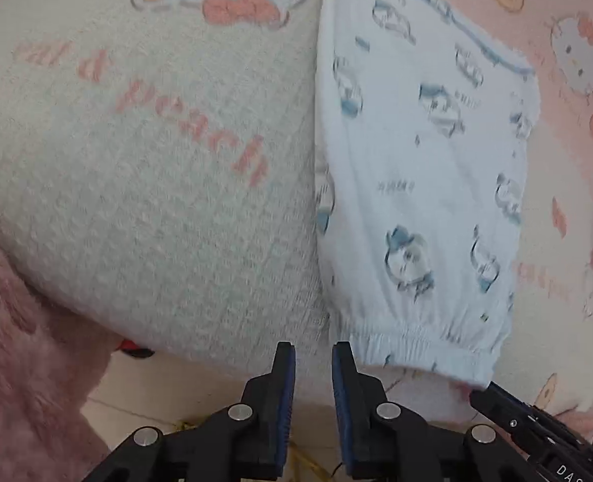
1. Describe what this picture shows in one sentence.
A black two-fingered gripper is held near a white cloth item with blue cartoon prints, which lies on a pale padded surface with pink lettering and cartoon designs.
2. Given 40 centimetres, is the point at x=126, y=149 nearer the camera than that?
Yes.
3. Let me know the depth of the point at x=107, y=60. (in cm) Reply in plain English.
Somewhere near 14.5 centimetres.
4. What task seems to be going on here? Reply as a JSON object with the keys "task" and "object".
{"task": "handling or picking up a piece of fabric", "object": "white cloth item with blue cartoon prints"}
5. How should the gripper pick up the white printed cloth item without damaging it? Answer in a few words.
Pinch a fabric fold gently
